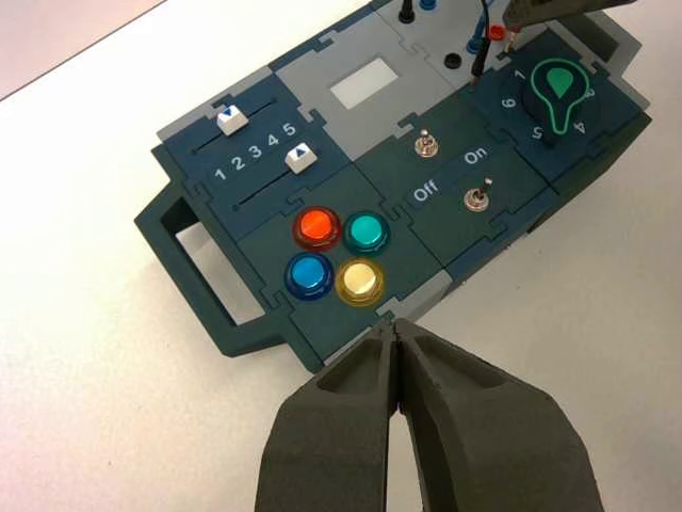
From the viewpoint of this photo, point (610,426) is 34.4 cm away.
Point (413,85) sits 34.6 cm from the camera.
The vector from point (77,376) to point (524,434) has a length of 39.6 cm.
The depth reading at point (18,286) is 40.4 cm.
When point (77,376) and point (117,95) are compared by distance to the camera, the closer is point (77,376).
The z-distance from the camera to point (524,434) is 7.1 cm.
